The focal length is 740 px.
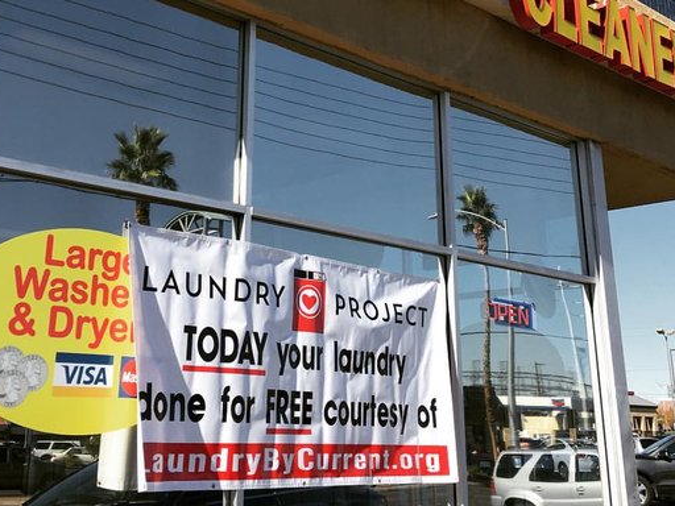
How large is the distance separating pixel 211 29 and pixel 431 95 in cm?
212

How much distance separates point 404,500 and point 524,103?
11.8 ft

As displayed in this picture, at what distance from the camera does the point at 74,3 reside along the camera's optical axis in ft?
14.0

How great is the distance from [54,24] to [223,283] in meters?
1.76

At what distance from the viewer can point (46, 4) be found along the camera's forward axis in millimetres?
4147

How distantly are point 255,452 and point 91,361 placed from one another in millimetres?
1077

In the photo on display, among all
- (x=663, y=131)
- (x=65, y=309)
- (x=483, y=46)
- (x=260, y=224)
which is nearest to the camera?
(x=65, y=309)

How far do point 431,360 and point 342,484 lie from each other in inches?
46.0

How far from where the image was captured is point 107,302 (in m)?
4.01

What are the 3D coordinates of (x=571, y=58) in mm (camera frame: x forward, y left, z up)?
(7178, -2235, 1859)

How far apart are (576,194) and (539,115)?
1.06 meters

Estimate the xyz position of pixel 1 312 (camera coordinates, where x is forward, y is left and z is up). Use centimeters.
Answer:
(360, 165, -30)

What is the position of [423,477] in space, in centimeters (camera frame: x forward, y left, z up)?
(506, -59, -153)

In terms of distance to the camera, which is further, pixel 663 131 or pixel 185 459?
pixel 663 131

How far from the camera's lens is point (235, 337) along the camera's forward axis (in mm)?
4325

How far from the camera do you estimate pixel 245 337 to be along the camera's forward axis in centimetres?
437

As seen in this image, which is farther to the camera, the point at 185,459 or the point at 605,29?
the point at 605,29

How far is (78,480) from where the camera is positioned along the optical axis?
12.2 ft

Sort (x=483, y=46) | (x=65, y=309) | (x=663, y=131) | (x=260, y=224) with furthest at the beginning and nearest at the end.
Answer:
(x=663, y=131) → (x=483, y=46) → (x=260, y=224) → (x=65, y=309)

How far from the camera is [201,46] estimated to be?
477 cm

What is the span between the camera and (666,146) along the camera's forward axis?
814cm

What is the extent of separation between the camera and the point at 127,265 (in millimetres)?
4113

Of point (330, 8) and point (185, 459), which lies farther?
point (330, 8)
